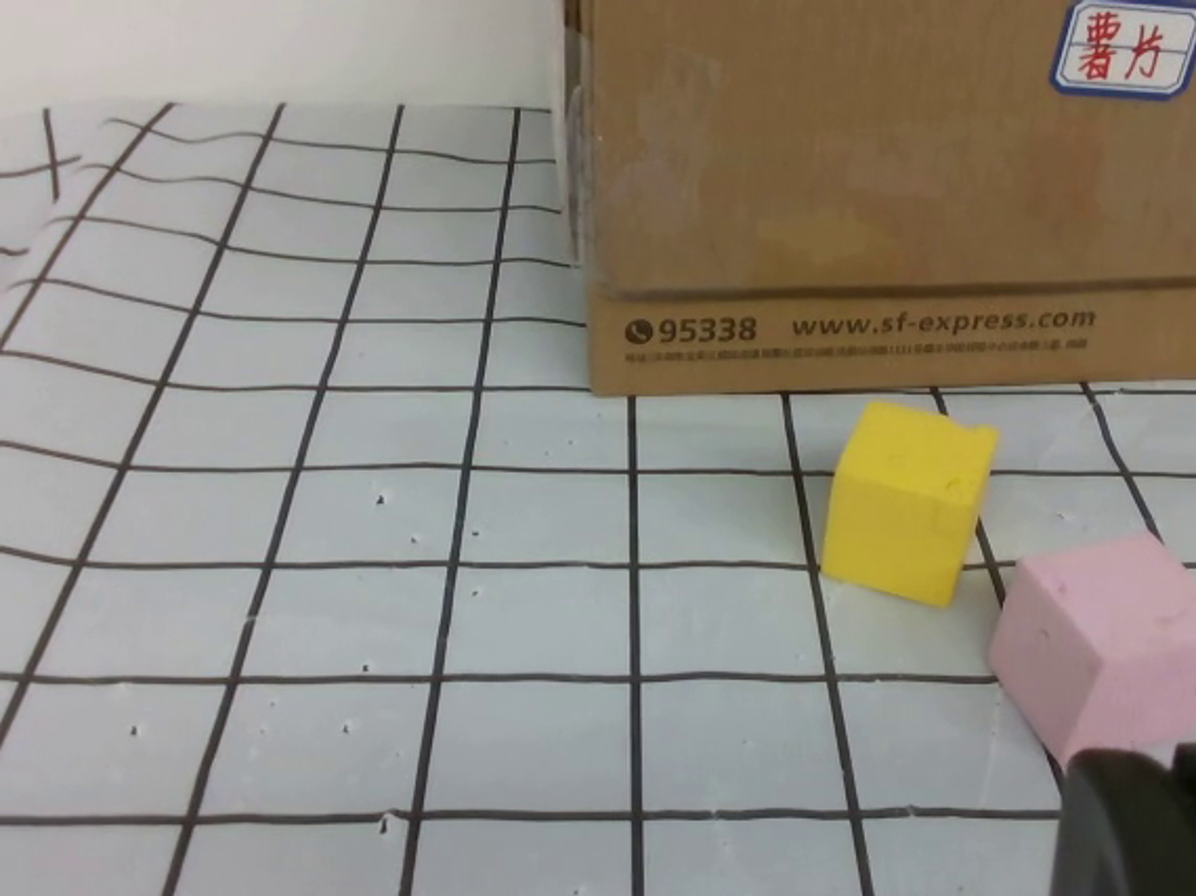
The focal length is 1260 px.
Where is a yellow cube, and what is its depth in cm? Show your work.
Pixel: (911, 481)
Endpoints: (881, 591), (929, 415)
Span in pixels = sqrt((929 - 881)^2 + (591 - 415)^2) = 182 px
True span ≈ 4.9 cm
Depth = focal length * true span / span in pixels = 1260 * 4.9 / 182 = 33.9 cm
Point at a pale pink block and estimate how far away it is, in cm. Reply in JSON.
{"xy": [1113, 649], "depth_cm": 27.8}
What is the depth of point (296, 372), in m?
0.410
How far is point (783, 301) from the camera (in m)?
0.380
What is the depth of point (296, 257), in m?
0.464
